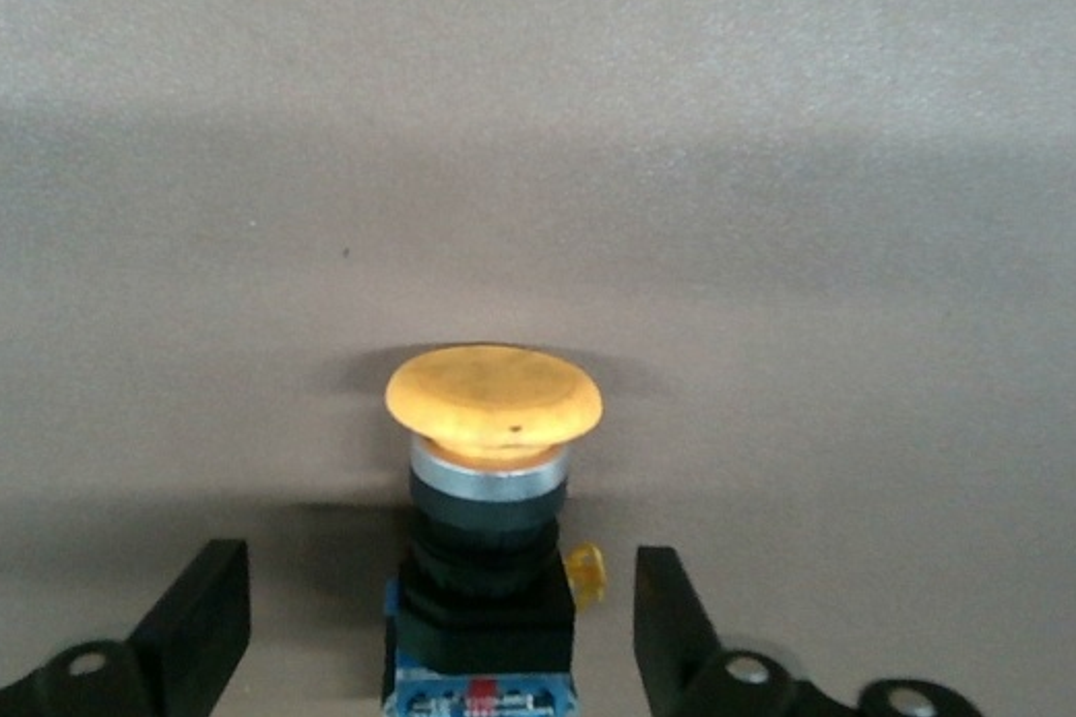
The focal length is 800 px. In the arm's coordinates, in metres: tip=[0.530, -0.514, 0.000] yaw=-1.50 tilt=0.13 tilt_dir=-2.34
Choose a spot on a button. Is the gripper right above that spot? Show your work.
Button: pixel (486, 563)
Where the gripper would land: (441, 603)
Error right in the picture ≈ 0.008 m
Error up in the picture ≈ 0.018 m
Picture right, in the arm's axes = (cos(yaw), sin(yaw)) = (cos(-1.50), sin(-1.50)) = (0.071, -0.997)
Picture up, in the arm's axes = (-sin(yaw), cos(yaw)) = (0.997, 0.071)
Move = error right × picture right + error up × picture up = 0.008 × (0.071, -0.997) + 0.018 × (0.997, 0.071) = (0.019, -0.007) m
Goal = tip + move = (0.530, -0.514) + (0.019, -0.007) = (0.549, -0.521) m
Distance to move = √(0.019² + (-0.007)²) = 0.02025 m
Lined up (within 0.02 m)? 0.02025 ≥ 0.02, so no
